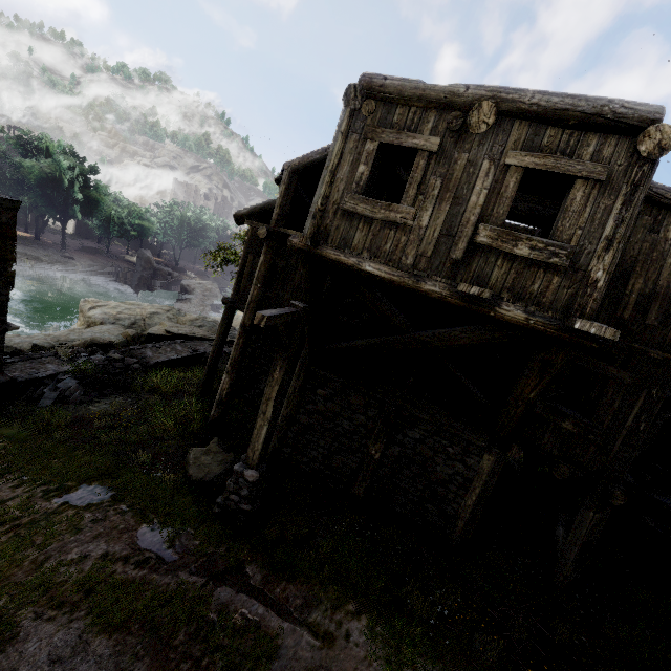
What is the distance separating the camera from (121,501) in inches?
262

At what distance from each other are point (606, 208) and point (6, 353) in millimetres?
19650

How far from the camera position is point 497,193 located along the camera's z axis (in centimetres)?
519

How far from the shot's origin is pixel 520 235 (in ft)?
16.5

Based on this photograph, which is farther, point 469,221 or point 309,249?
point 309,249

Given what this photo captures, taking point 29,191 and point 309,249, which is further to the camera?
point 29,191

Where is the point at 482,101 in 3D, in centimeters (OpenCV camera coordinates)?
(225, -358, 512)

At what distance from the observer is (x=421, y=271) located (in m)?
5.62

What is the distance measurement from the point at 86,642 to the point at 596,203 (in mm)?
9020

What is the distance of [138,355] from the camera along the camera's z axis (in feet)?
55.7

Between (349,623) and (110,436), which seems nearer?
(349,623)

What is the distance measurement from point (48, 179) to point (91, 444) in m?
46.1

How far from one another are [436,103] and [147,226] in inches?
2376

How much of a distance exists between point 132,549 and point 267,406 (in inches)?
126

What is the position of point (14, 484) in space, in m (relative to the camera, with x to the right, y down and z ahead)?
(-6.25, 2.91, 6.53)

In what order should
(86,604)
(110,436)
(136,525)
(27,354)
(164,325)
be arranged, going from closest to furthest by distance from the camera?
(86,604) → (136,525) → (110,436) → (27,354) → (164,325)

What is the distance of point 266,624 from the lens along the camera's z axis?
5.02 meters

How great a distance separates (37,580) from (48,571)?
0.99ft

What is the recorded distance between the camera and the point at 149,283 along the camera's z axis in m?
49.3

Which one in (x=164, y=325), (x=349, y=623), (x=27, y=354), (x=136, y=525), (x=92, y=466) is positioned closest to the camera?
(x=349, y=623)

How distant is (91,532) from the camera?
5852mm

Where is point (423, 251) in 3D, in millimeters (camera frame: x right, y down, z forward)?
(1454, -1401, 5570)

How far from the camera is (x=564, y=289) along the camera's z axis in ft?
16.1
